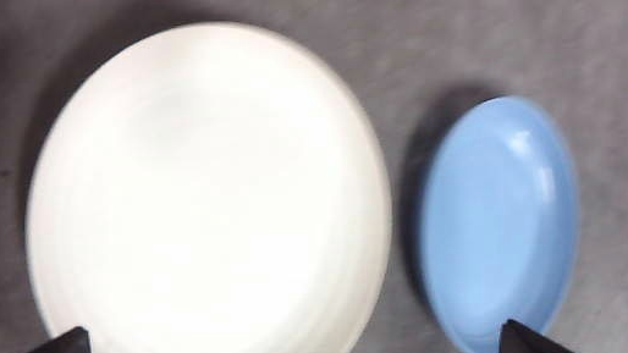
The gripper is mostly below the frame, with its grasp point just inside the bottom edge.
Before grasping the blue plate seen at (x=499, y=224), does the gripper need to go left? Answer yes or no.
no
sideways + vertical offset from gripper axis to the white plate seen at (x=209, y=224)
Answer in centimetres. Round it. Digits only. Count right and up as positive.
-5, -4
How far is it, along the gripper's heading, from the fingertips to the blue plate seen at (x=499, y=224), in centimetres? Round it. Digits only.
30
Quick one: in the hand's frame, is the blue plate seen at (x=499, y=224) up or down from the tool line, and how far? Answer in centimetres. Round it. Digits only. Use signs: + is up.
-10
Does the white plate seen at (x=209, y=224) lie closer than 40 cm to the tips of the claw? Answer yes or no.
yes
